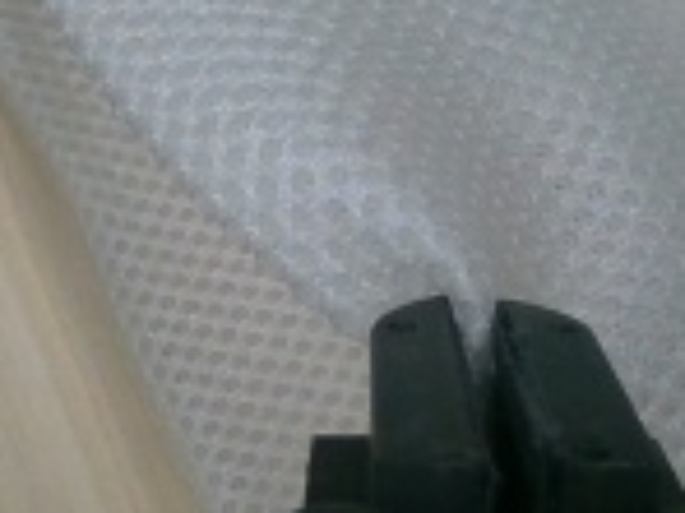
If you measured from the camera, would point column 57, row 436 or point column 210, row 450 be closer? Point column 210, row 450
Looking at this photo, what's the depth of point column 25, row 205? ~186 millimeters
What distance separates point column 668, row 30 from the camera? ~170 millimeters
